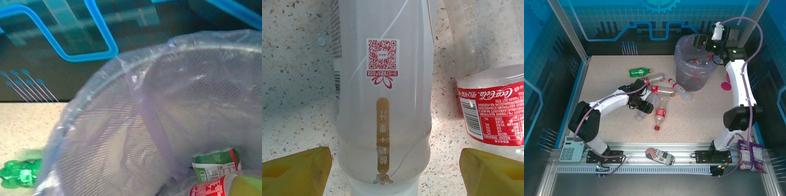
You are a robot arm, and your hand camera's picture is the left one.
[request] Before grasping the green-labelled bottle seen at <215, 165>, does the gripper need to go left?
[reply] no
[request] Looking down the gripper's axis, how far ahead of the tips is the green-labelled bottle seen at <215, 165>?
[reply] 18.7 centimetres
